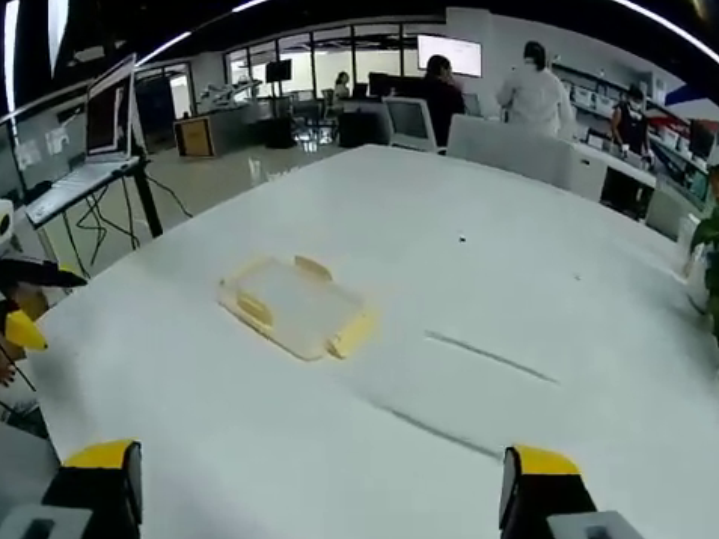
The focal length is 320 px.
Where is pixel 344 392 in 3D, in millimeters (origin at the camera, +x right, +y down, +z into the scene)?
(-12, 109, 269)

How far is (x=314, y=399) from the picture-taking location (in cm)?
26.0

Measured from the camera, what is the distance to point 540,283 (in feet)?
1.368

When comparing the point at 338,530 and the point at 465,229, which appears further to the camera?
the point at 465,229

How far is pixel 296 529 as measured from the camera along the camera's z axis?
16.3 centimetres

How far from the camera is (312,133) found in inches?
193.34

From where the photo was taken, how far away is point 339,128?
4.141 metres

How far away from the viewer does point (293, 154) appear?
14.009 ft

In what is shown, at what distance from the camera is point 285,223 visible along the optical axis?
55.5cm

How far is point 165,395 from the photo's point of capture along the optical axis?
24.8 cm

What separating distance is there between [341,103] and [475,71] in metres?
2.362

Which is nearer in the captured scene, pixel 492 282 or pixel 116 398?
pixel 116 398

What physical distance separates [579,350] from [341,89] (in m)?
5.251

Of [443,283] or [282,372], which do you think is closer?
[282,372]

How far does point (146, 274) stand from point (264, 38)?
6.591m

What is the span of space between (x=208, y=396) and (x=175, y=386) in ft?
0.137

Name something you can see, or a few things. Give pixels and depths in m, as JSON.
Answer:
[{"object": "bright wall-mounted screen", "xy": [469, 54], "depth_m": 2.282}]

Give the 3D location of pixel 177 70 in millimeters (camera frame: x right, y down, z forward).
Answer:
(-3534, -4264, 4790)
